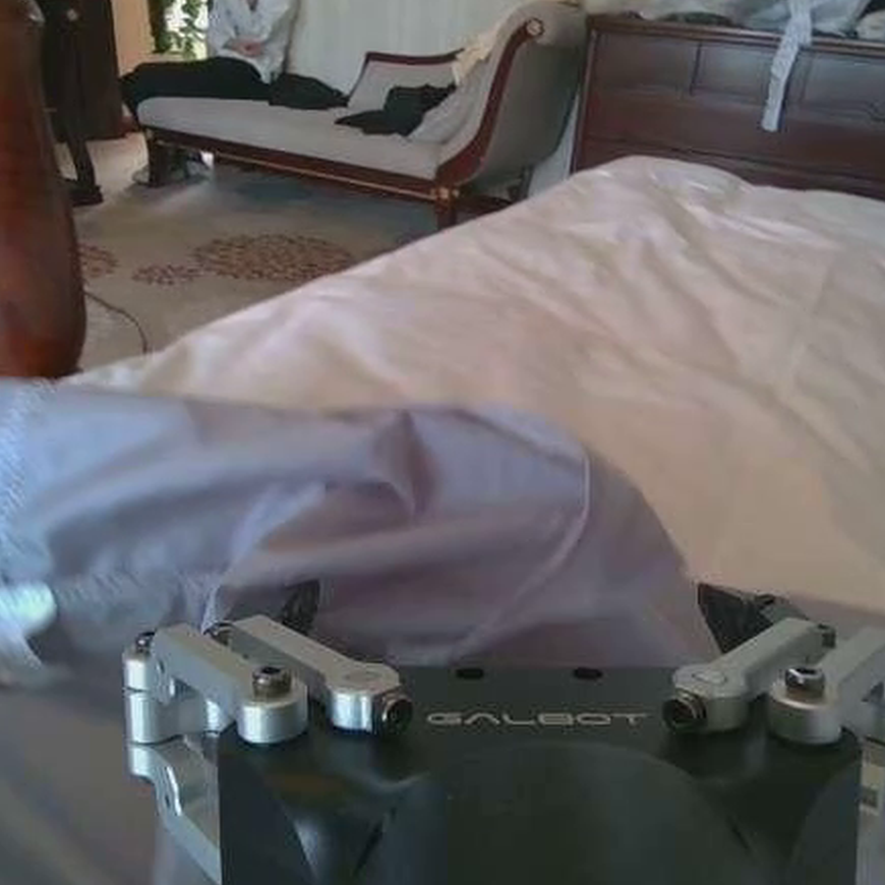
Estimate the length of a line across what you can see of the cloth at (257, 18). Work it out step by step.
Actual span ≈ 39.9 cm
Edge pixels: (210, 12), (293, 23)
Apparent span = √((293 − 210)² + (23 − 12)²) = 84 px
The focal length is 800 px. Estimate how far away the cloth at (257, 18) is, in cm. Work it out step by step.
Distance from the camera = focal length × actual span ÷ apparent span = 800 × 39.9 ÷ 84 = 380.0 cm
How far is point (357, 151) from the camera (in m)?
3.084
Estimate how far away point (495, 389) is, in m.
0.523
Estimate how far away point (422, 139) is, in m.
2.992
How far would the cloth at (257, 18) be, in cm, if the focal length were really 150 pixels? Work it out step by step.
Distance from the camera = focal length × actual span ÷ apparent span = 150 × 39.9 ÷ 84 = 71.2 cm
